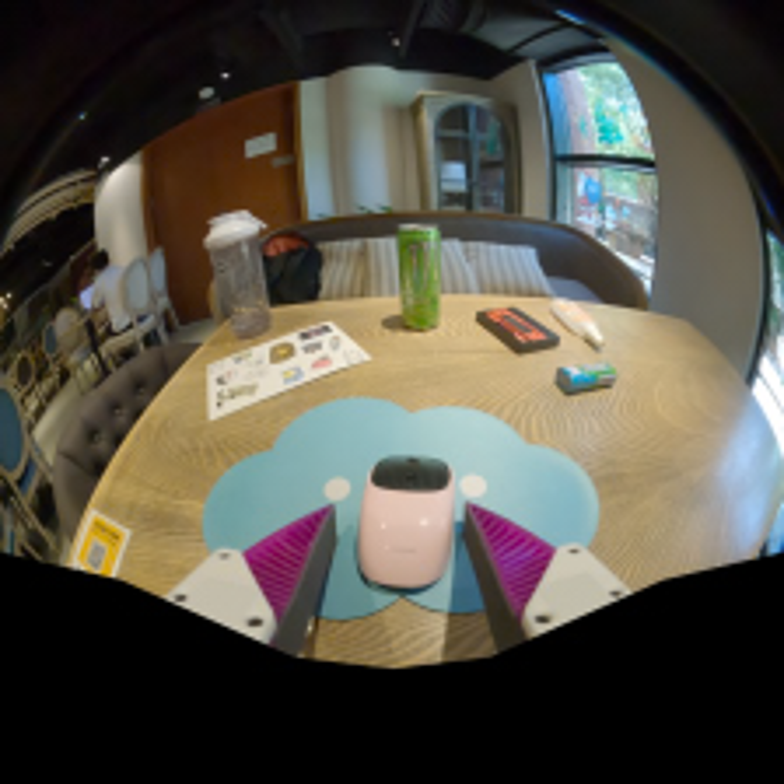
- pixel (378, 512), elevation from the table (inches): 1.7
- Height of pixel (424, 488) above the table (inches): 1.6
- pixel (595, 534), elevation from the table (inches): 0.0
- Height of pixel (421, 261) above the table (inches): 4.1
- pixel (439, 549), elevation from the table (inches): 1.2
